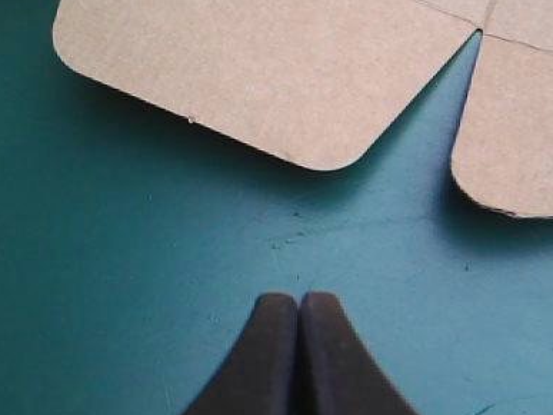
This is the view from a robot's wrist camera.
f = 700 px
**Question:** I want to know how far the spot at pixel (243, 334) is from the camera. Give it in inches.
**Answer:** Roughly 4.1 inches.

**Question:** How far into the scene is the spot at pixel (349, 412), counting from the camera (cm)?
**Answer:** Roughly 8.4 centimetres.

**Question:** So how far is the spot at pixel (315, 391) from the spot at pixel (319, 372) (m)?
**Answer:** Roughly 0.003 metres.

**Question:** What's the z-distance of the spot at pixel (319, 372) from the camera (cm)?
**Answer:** Roughly 9.4 centimetres.

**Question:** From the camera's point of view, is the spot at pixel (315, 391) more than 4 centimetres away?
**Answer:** Yes.

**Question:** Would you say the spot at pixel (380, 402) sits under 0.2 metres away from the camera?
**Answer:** Yes.

